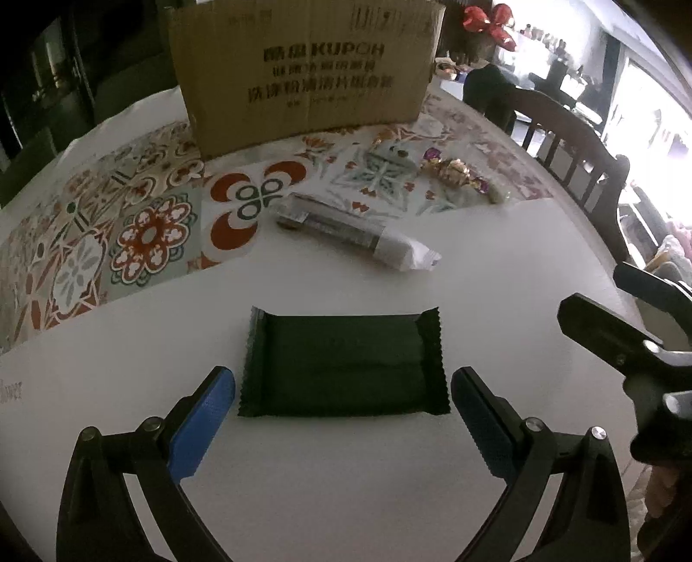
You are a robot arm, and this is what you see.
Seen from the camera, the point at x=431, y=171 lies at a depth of 19.7 cm.
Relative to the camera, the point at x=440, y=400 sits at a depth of 10.9 cm.
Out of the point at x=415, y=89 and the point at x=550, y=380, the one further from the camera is the point at x=415, y=89.
